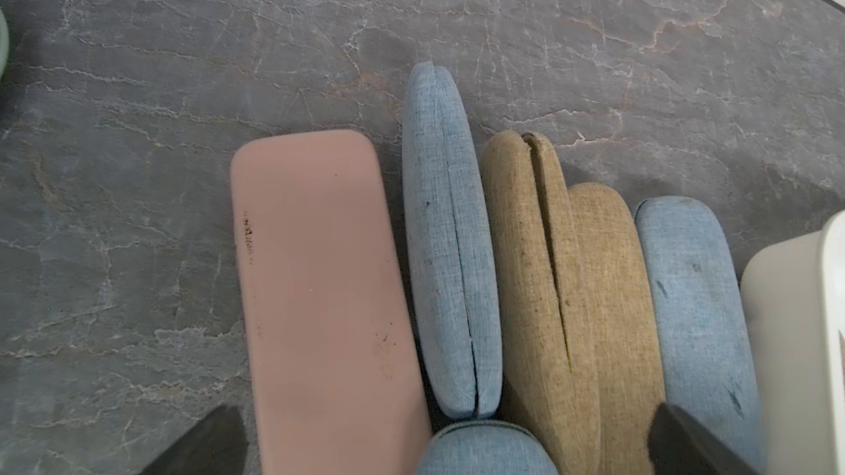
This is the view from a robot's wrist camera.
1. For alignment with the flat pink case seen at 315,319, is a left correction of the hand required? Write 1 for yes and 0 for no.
1
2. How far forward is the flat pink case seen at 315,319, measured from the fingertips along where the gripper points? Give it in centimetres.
8.0 centimetres
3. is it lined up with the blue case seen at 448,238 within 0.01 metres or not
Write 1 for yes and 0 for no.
0
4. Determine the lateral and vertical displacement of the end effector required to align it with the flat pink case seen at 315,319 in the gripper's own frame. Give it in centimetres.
left 5.8 centimetres, down 5.1 centimetres
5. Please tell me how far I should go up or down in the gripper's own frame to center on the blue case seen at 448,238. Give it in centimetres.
down 2.1 centimetres
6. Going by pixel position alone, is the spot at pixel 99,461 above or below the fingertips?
below
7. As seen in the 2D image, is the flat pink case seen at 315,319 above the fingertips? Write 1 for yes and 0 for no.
1
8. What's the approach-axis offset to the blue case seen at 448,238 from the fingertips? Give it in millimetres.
95 millimetres
